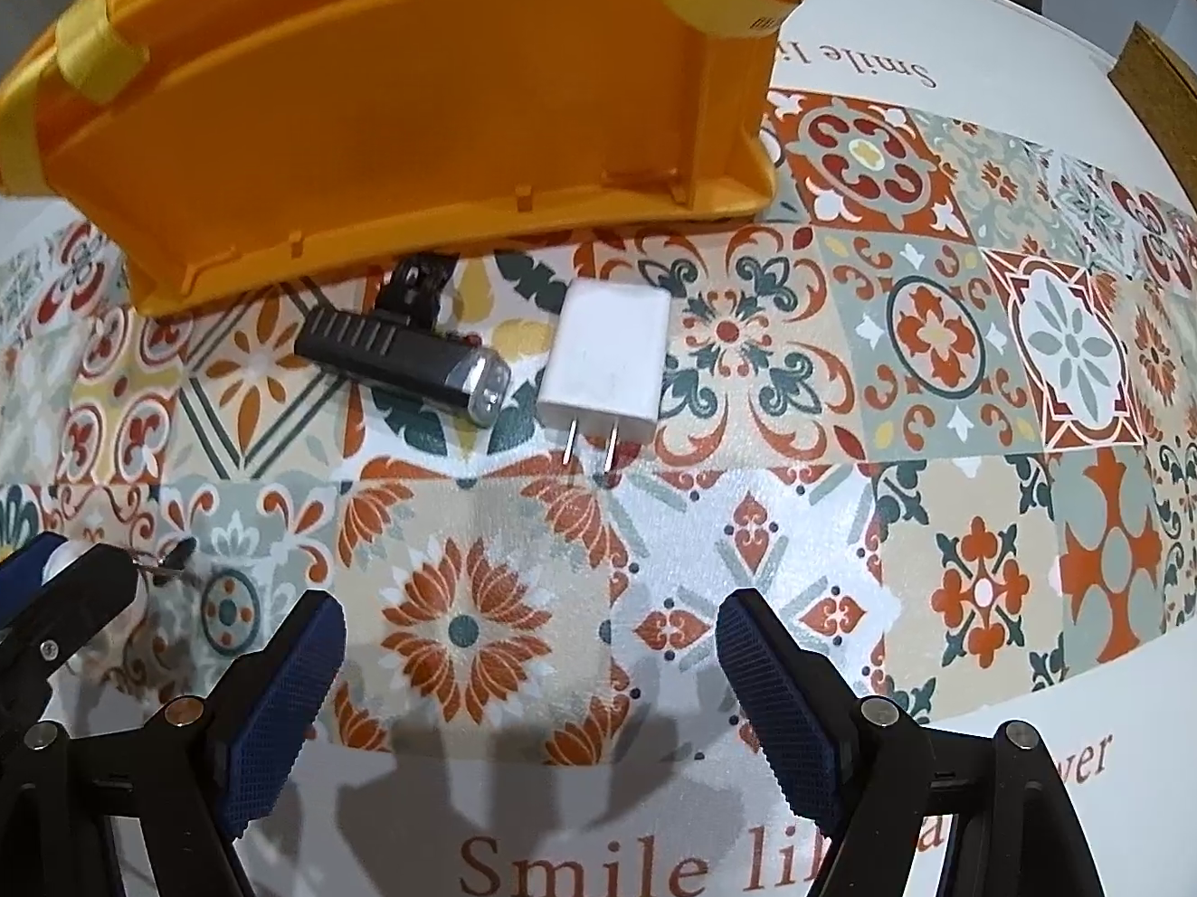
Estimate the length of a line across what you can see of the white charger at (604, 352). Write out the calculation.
Real span ≈ 5.0 cm
Endpoints: (594, 435), (613, 282)
Apparent span = sqrt((613 - 594)^2 + (435 - 282)^2) = 154 px
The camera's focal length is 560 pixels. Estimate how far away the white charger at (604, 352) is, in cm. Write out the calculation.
Distance = focal length * real span / apparent span = 560 * 5.0 / 154 = 18.2 cm
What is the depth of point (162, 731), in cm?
6.5
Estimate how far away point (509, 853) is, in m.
0.15
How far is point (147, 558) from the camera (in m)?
0.19
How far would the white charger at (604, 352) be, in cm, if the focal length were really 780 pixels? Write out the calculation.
Distance = focal length * real span / apparent span = 780 * 5.0 / 154 = 25.3 cm
